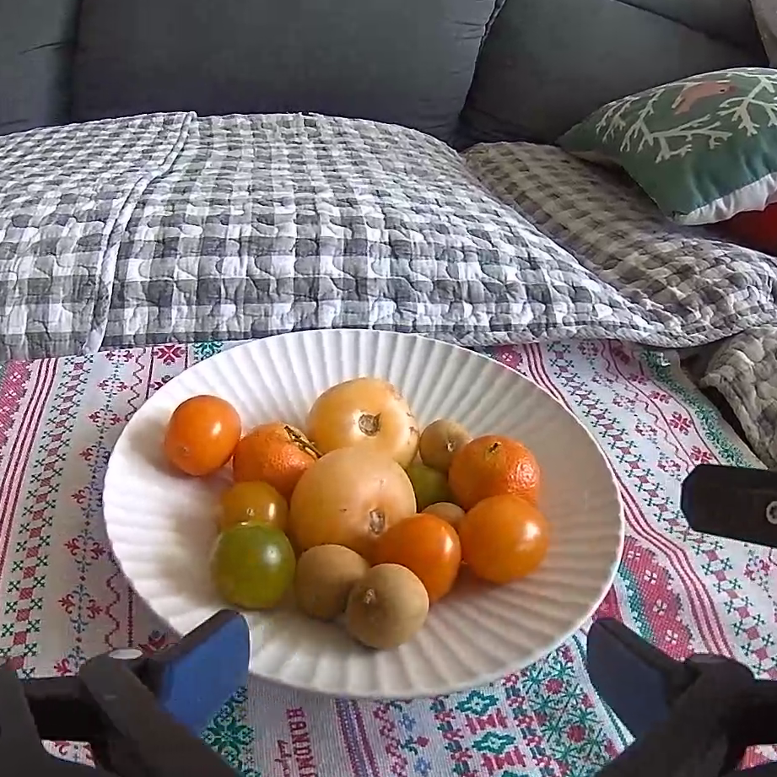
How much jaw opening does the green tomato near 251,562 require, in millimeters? About 28 mm
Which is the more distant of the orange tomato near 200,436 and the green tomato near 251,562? The orange tomato
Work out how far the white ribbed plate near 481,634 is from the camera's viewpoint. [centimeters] About 21.2 cm
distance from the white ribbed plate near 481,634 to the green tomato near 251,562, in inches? About 3.2 in
